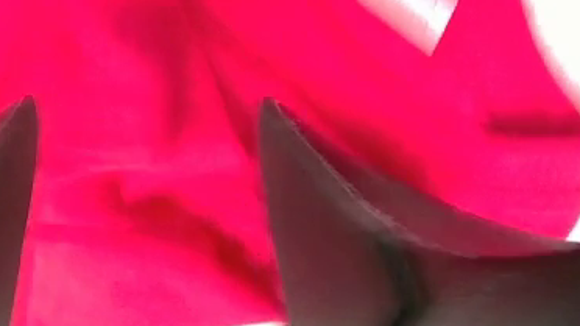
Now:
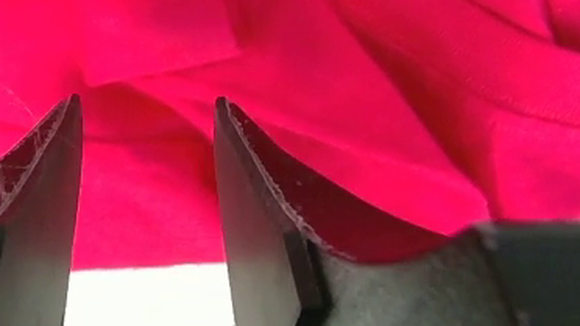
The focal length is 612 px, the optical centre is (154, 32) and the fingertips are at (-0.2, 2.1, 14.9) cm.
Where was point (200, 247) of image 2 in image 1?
[221, 315]
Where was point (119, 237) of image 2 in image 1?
[150, 312]
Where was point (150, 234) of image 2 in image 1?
[178, 308]
